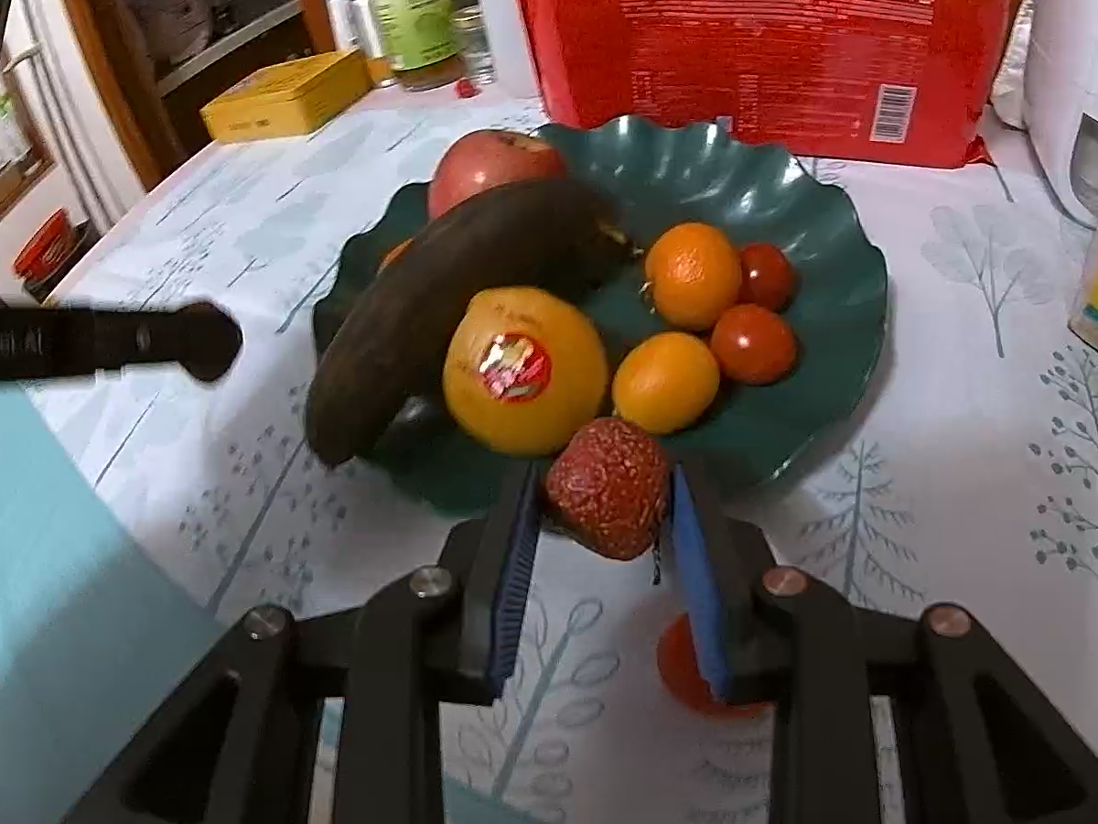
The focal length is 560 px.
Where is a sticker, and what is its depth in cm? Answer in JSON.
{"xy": [525, 373], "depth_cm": 15.8}
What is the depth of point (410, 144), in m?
0.390
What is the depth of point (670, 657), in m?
0.124
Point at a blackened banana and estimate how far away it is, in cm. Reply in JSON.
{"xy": [457, 286], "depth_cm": 17.8}
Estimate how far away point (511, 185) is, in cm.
20.3
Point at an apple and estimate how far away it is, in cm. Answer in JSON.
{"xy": [493, 162], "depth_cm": 22.6}
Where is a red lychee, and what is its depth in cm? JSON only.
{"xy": [603, 505], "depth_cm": 11.0}
